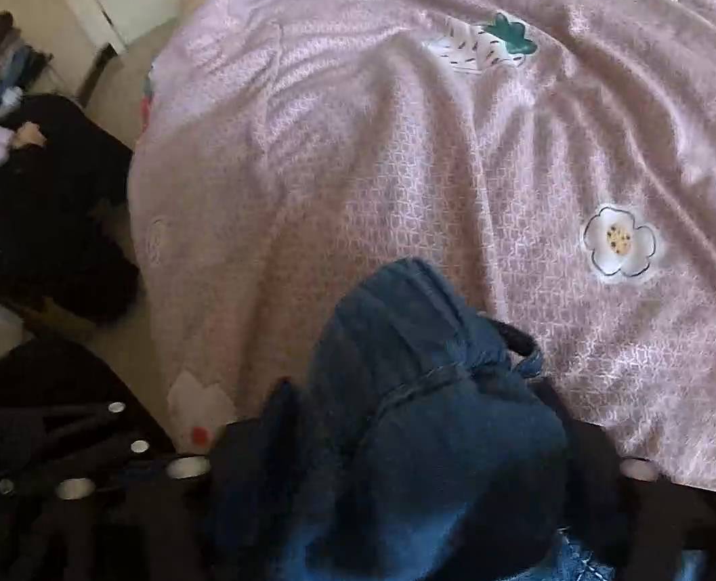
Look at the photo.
- distance from the pink strawberry-print quilt at x=546, y=177 to the surface at x=446, y=137 (inches): 1.7
- the pink strawberry-print quilt at x=546, y=177 depth estimate (inches): 5.7
- 3D dist the surface at x=672, y=141 to the surface at x=395, y=300 (inches): 5.8
- estimated depth of the surface at x=665, y=443 (inches): 3.6
